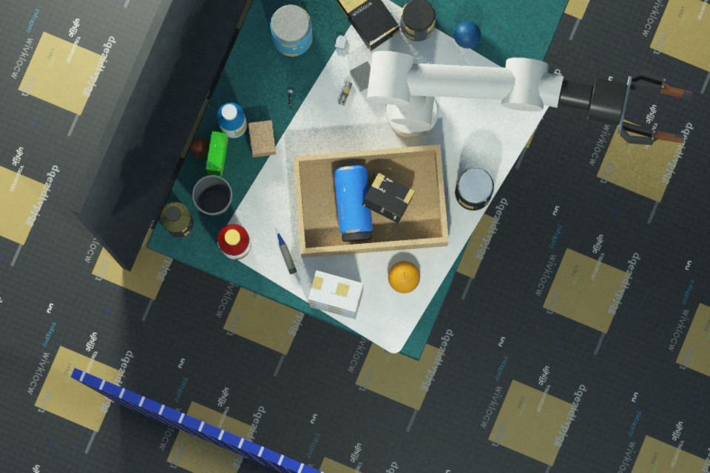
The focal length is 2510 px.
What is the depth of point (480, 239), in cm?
595.5
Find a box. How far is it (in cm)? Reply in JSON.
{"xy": [388, 198], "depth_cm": 506.9}
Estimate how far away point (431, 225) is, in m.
5.144
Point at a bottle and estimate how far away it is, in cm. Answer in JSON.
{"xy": [234, 242], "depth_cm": 501.1}
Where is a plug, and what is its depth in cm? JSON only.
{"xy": [340, 43], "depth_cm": 518.3}
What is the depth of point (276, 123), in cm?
517.6
